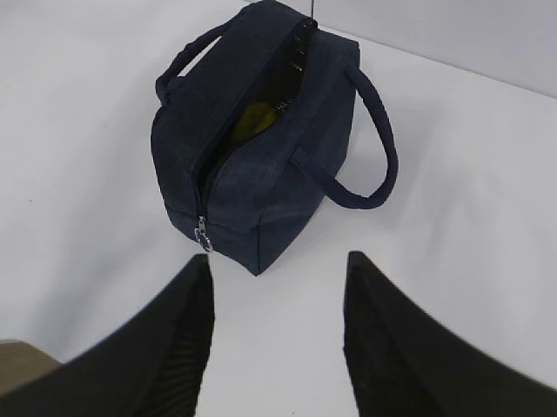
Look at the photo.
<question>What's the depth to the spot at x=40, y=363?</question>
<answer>435 mm</answer>
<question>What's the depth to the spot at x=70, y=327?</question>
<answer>452 mm</answer>
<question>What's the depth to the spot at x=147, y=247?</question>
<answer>496 mm</answer>
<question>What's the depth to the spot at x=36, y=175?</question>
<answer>547 mm</answer>
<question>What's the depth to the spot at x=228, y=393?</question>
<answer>417 mm</answer>
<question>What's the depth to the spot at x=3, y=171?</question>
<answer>552 mm</answer>
